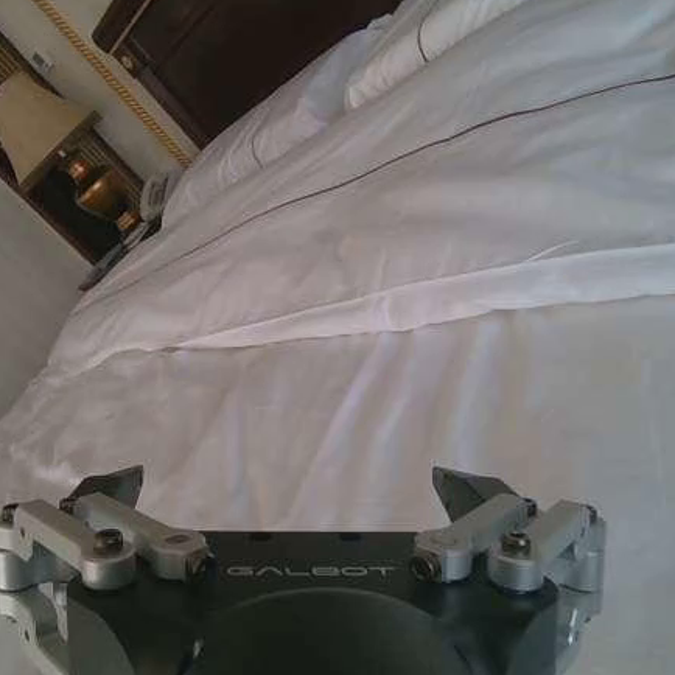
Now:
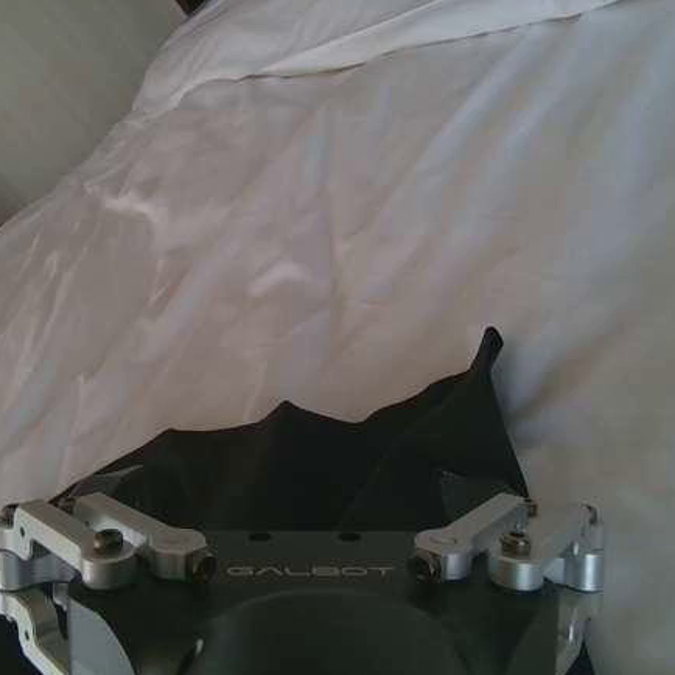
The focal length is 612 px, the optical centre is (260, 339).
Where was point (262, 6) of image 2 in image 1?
[165, 291]
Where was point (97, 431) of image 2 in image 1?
out of view
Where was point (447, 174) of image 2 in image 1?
[342, 463]
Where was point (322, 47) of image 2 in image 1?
[223, 332]
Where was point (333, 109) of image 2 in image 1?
[242, 397]
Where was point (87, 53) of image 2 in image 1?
out of view
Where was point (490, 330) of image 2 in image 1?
hidden
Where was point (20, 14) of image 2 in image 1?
out of view
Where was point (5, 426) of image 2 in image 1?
out of view
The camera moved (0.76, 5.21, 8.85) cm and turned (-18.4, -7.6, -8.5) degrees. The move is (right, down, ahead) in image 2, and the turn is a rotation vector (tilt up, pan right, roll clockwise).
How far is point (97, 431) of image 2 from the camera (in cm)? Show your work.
In image 1: out of view, so can't triangulate
Depth ≈ 40.2 cm
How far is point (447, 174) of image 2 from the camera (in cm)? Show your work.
In image 1: (342, 463)
Lens distortion: small
With the camera's turn undone = (342, 463) rotated by (18.4, 7.6, 8.5) degrees = (420, 283)
Parallax in y = 283 − 174 = 109 px
Pixels from centre = 283 − 339 = -56 px
Depth = (focal length × move down − pixels from centre × move ahead) / parallax = (612 × 5.21 − (-56) × 8.85) / 109 = (3188.52 − (-495.6)) / 109 = 3684.12 / 109 = 33.8 cm
